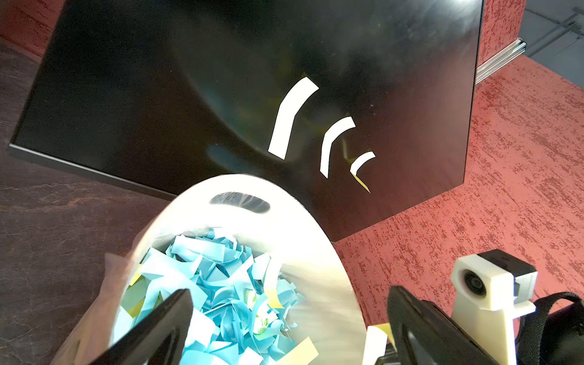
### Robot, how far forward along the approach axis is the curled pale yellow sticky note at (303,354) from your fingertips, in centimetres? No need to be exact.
Around 6 centimetres.

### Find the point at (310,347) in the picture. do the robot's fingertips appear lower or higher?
Higher.

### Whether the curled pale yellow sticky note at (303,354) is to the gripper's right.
Yep.

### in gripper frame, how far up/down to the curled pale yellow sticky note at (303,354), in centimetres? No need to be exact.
Down 18 centimetres.

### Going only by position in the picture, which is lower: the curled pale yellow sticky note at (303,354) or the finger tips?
The curled pale yellow sticky note at (303,354).

